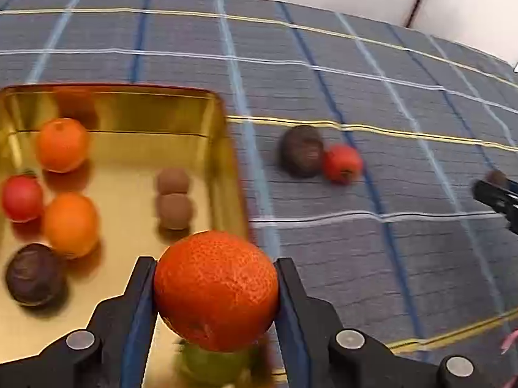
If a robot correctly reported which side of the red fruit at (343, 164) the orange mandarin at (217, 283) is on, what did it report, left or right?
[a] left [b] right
[a]
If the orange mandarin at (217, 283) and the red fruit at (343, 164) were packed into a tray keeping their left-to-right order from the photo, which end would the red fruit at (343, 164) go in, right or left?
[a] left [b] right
[b]
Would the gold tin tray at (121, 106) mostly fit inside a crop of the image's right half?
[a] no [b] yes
[a]
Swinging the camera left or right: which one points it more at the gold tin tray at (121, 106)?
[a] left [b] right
[a]
